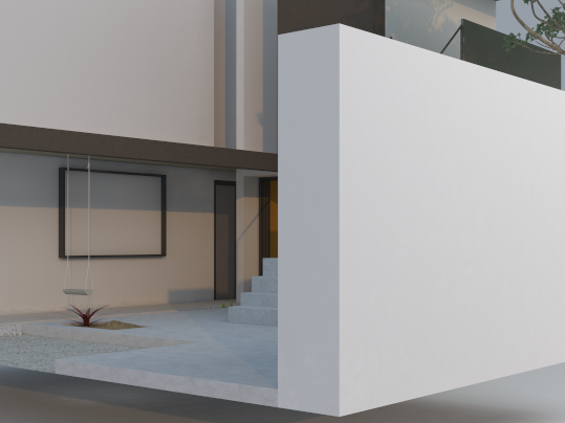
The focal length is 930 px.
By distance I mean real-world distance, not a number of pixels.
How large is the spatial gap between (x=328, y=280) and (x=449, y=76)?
190cm

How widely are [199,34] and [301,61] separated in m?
9.91

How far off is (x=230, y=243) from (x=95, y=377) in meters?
8.92

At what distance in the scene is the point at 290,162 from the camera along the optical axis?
580 cm

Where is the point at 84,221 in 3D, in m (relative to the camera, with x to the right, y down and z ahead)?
(-2.87, 0.15, 13.46)

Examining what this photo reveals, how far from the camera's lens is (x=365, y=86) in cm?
577

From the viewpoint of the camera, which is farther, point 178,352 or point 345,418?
point 345,418

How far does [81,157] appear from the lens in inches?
521

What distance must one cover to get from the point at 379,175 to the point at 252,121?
9.34 meters

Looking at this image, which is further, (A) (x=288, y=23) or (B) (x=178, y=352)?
(A) (x=288, y=23)

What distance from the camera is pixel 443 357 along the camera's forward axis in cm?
643

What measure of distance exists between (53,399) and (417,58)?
19.0ft

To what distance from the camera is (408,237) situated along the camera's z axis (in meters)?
6.11

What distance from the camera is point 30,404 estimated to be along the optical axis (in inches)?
375

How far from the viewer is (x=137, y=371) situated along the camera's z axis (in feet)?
21.9

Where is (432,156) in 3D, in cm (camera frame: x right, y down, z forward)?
(103, -38, 636)

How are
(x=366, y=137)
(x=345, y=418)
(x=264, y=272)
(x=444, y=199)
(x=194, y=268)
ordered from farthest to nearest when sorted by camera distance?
(x=194, y=268) → (x=264, y=272) → (x=345, y=418) → (x=444, y=199) → (x=366, y=137)

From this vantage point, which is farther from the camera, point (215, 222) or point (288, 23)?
point (215, 222)

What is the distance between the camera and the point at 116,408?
30.5ft

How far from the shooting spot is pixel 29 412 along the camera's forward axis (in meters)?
9.12

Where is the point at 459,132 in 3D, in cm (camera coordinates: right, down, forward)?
(127, -57, 666)

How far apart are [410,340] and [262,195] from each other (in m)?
9.21

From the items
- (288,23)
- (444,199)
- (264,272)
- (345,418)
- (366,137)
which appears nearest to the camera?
(366,137)
